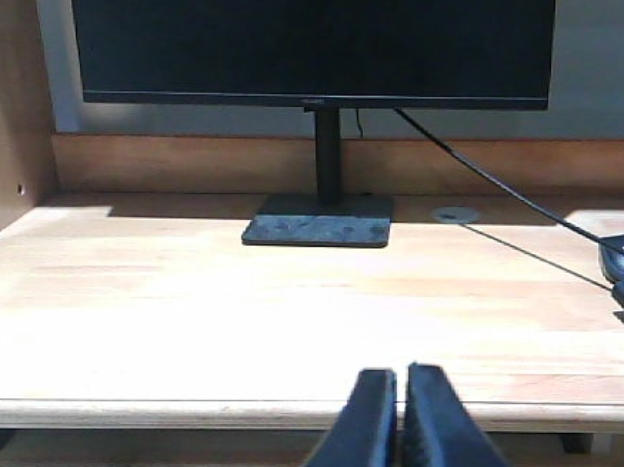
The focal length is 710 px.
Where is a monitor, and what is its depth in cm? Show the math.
Position in the image: (314, 9)
Opposite edges: (83, 84), (549, 84)
Span in the image = 549 − 83 = 466 px
Physical span ≈ 52.8 cm
Distance = focal length × physical span / span in the image = 710 × 52.8 / 466 = 80.4 cm
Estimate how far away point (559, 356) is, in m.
0.601
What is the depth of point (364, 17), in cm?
79.1
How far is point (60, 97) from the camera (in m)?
0.975
